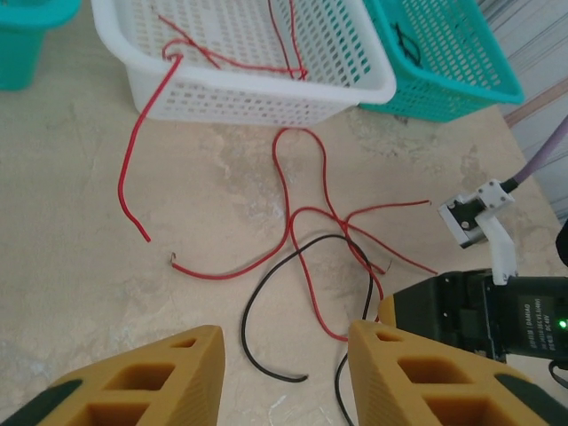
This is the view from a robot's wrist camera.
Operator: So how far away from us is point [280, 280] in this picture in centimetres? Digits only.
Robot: 31.6
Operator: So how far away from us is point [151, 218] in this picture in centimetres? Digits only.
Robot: 28.4
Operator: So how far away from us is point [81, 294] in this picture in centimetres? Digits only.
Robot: 24.0
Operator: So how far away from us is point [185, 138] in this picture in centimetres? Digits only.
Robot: 32.8
